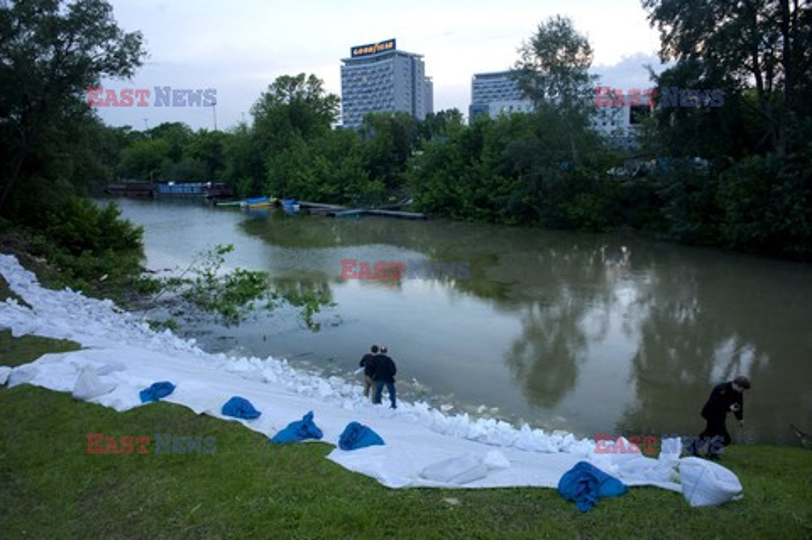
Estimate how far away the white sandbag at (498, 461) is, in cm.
621.9
